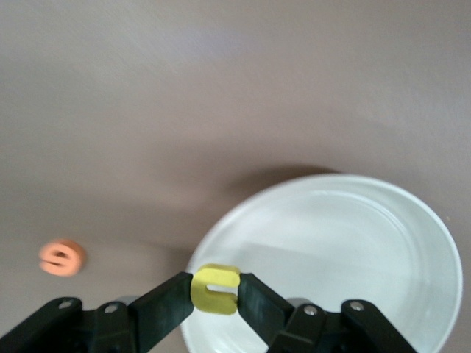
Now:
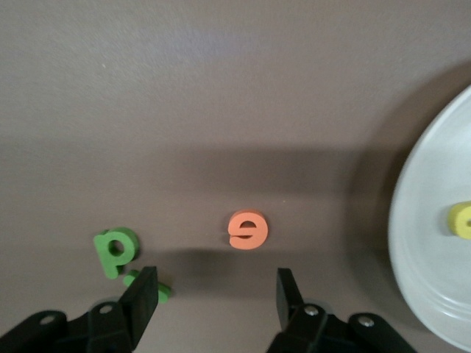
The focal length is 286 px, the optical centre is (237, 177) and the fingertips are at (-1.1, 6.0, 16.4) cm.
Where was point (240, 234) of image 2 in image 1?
[50, 260]
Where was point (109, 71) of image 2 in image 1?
out of view
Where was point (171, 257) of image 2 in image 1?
out of view
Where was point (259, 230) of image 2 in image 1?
[69, 260]
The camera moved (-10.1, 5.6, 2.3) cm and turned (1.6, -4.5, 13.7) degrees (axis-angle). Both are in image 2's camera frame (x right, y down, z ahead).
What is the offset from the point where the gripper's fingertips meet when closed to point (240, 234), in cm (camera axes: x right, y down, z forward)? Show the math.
In image 1: (50, 260)
Lens distortion: small
Without the rotation = (50, 260) rotated by (-1.6, 4.5, -13.7) degrees = (103, 303)
Shift in x = 103 - 240 = -137 px
Pixels from centre = 103 - 237 = -134 px
Depth = (focal length × move right - pixels from centre × move ahead) / shift = (286 × (-10.1) - (-134) × 2.3) / (-137) = (-2888.6 - (-308.2)) / (-137) = -2580.4 / (-137) = 18.8 cm
Right of the camera = (x - centre x) × depth / focal length = (240 - 237) × 18.8 / 286 = 0.2 cm
Down from the camera = (y - centre y) × depth / focal length = (234 - 177) × 18.8 / 286 = 3.7 cm
Offset = (right, down, depth) - fingertips = (0.2, 3.7, 18.8) - (-1.1, 6.0, 16.4) = (1.3, -2.3, 2.4) cm
Would the fingertips close on that exact spot? no
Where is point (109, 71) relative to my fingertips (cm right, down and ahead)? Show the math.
In image 1: out of view, so can't triangulate
Estimated depth ≈ 16.4 cm
Right of the camera = (x - centre x) × depth / focal length = (109 - 237) × 16.4 / 286 = -7.3 cm
Down from the camera = (y - centre y) × depth / focal length = (71 - 177) × 16.4 / 286 = -6.1 cm
Offset = (right, down, depth) - fingertips = (-7.3, -6.1, 16.4) - (-1.1, 6.0, 16.4) = (-6.2, -12.1, 0.0) cm
Would the fingertips close on that exact spot? no
